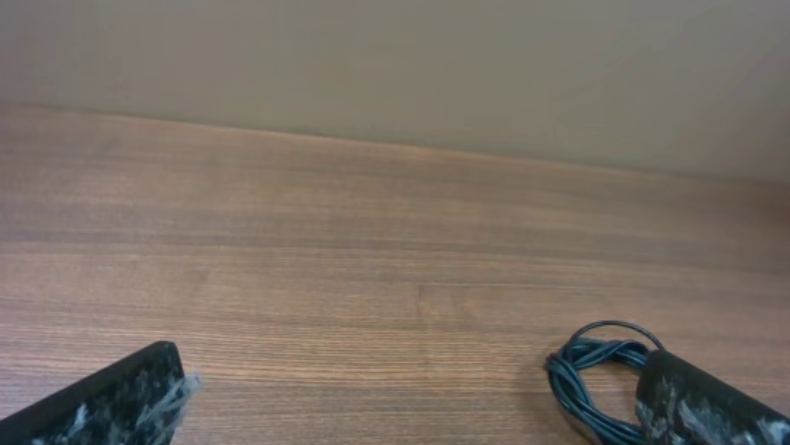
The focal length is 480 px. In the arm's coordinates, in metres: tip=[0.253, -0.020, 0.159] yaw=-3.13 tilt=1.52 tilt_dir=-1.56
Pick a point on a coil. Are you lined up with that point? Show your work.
Coil: at (591, 375)
Going straight down, the gripper lands: below the image
Error right in the image: about 0.151 m
Error up in the image: about 0.166 m
Image right, in the arm's axes = (cos(yaw), sin(yaw)) = (cos(-3.13), sin(-3.13)) = (-1.000, -0.012)
Image up, in the arm's axes = (-sin(yaw), cos(yaw)) = (0.012, -1.000)
Move = error right * image right + error up * image up = 0.151 * (-1.000, -0.012) + 0.166 * (0.012, -1.000) = (-0.149, -0.168) m
Target = tip + move = (0.253, -0.020) + (-0.149, -0.168) = (0.104, -0.188) m
Distance to move = sqrt((-0.149)^2 + (-0.168)^2) = 0.225 m
Lined up (within 0.02 m)? 0.225 >= 0.02, so no
